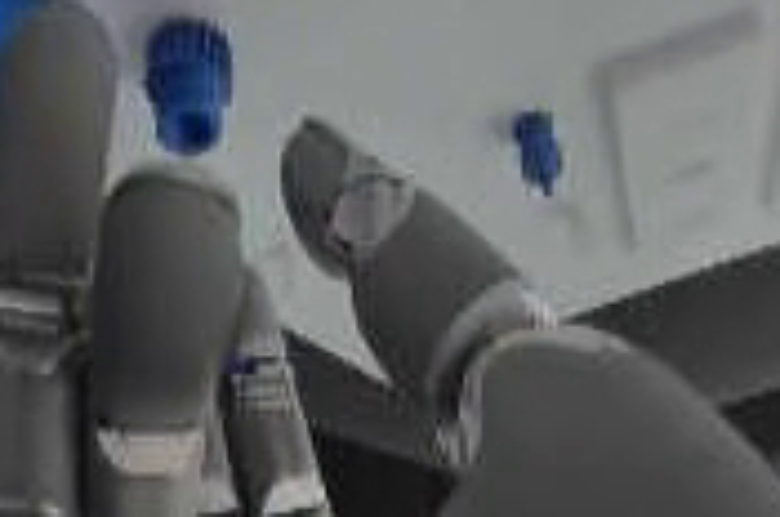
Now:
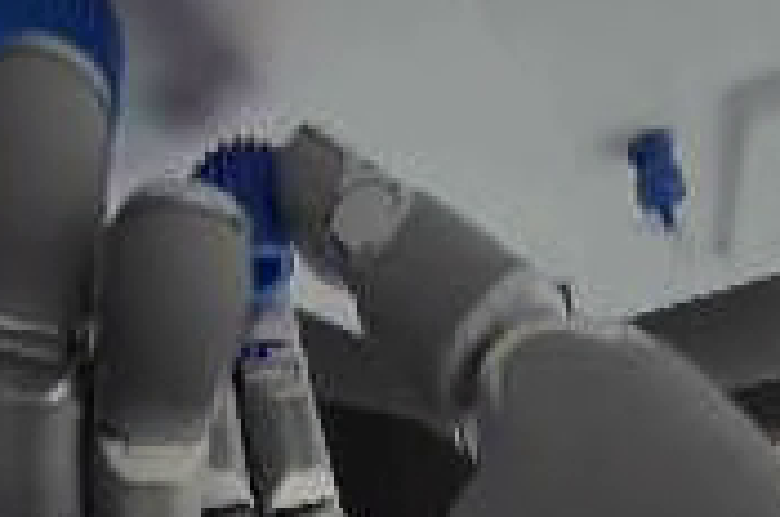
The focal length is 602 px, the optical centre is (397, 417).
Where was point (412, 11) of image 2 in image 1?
[302, 3]
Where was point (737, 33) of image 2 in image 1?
[588, 11]
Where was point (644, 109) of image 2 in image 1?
[521, 88]
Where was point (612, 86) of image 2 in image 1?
[490, 64]
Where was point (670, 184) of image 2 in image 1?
[552, 163]
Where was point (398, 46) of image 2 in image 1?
[295, 34]
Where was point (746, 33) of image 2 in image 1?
[596, 11]
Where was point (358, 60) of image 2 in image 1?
[264, 47]
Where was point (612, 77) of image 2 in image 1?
[482, 58]
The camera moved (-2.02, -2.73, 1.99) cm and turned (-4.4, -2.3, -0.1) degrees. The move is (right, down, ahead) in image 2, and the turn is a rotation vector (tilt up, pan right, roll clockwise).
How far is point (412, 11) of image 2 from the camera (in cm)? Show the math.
Same point in image 1: (302, 3)
Lens distortion: too large to triangulate
Depth ≈ 10.5 cm
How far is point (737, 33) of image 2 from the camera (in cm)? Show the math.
Same point in image 1: (588, 11)
Lens distortion: too large to triangulate
Depth ≈ 11.2 cm
